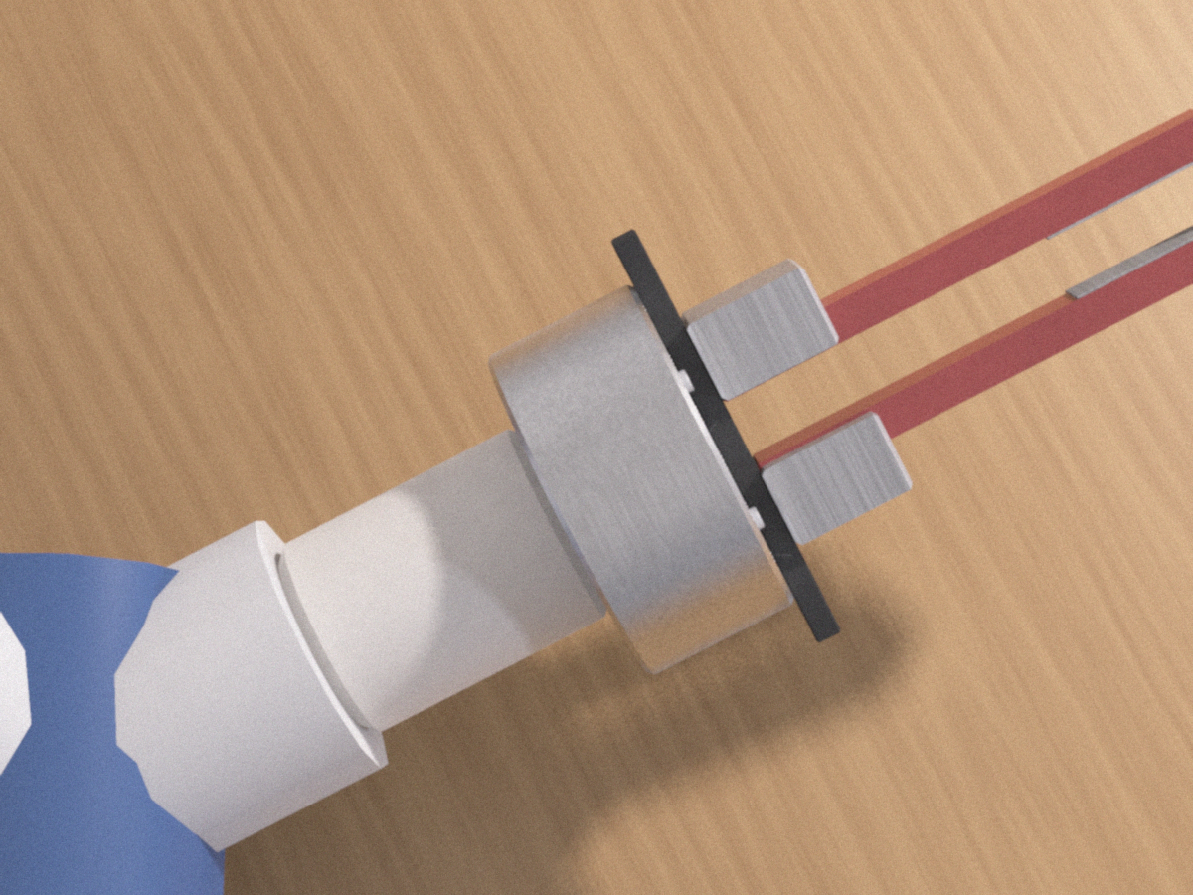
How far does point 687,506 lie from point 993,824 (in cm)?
15.4

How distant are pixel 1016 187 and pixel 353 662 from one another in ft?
0.78

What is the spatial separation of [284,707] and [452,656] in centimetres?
3.8

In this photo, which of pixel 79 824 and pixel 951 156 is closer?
pixel 79 824

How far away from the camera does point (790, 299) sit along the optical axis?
2.289ft

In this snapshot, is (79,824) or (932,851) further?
(932,851)

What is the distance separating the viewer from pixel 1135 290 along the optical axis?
705 millimetres

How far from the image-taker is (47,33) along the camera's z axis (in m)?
0.84

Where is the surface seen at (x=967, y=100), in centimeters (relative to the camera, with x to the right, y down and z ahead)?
(9.6, -9.0, 83.3)

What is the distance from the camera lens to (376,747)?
28.29 inches

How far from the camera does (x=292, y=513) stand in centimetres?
80.5

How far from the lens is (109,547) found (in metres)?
0.80

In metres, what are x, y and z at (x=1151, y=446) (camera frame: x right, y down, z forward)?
(0.140, 0.000, 0.808)

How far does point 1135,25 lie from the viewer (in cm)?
83.8

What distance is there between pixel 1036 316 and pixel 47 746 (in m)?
0.23

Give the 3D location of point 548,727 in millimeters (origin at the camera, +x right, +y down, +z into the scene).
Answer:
(-12, 69, 790)

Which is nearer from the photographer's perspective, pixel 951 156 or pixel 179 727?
pixel 179 727

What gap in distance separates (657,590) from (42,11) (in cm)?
26.7

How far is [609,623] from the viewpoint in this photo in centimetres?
79.7

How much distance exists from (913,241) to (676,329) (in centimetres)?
13.9

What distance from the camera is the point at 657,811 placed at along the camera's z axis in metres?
0.78
